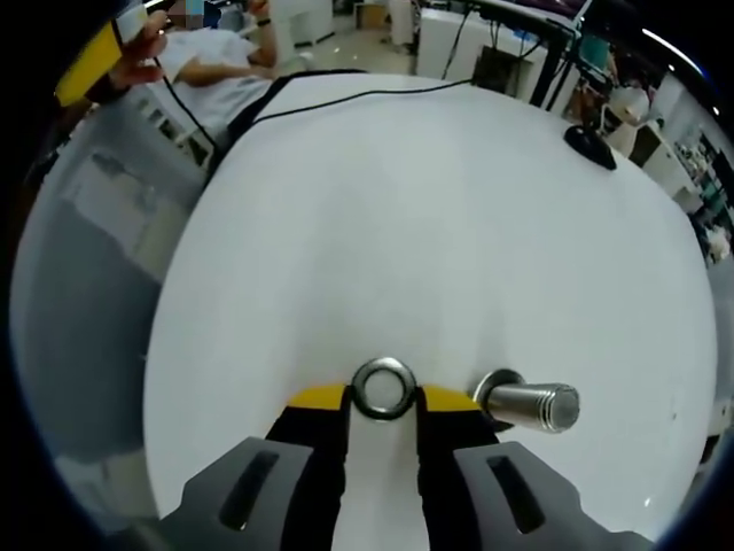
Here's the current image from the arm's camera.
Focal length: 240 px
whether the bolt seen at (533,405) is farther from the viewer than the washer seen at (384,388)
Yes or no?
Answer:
No
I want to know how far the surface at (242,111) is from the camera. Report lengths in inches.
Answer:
19.9
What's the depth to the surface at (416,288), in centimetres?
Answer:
14.1
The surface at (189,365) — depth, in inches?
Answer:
4.8
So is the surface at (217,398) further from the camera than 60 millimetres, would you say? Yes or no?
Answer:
Yes
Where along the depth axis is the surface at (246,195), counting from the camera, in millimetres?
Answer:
173
